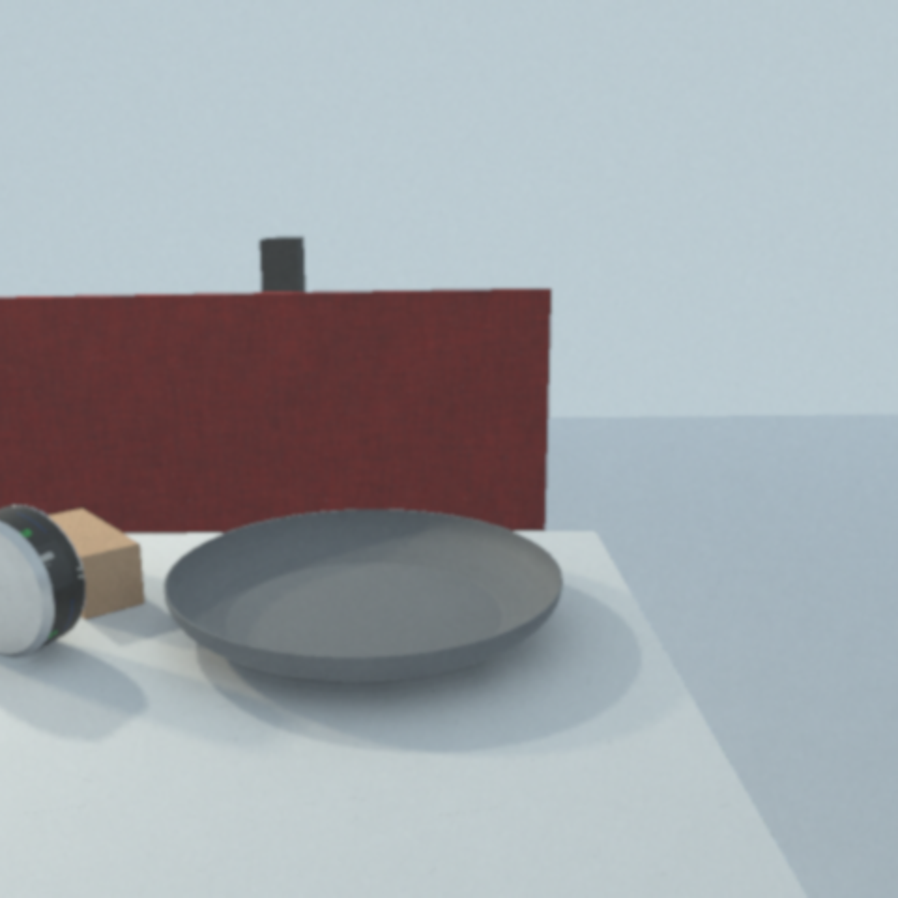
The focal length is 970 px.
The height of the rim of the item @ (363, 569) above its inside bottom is 1.1 inches.
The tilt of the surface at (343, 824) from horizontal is 0°.
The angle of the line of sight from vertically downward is 76°.
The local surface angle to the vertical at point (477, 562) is 64°.
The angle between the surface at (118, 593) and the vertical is 0°.
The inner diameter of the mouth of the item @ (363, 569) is 9.6 inches.
